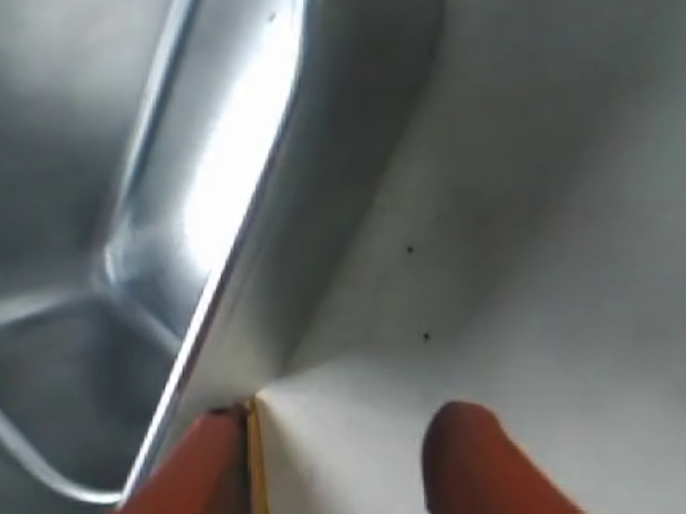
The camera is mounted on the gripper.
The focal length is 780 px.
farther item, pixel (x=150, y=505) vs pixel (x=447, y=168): pixel (x=447, y=168)
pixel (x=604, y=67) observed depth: 0.14 m
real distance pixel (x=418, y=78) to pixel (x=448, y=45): 0.01 m
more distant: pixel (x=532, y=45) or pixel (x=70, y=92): pixel (x=70, y=92)
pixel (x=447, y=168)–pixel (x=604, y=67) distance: 0.04 m
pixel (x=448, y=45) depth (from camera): 0.16 m
